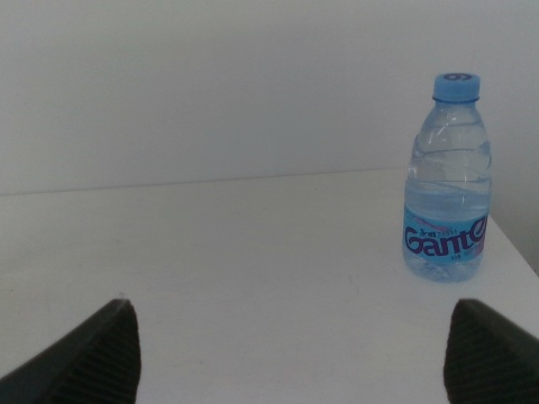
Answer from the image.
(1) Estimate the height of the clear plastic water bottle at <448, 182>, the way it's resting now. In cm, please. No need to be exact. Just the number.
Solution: 15
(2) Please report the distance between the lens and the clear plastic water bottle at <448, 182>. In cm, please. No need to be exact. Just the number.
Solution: 38
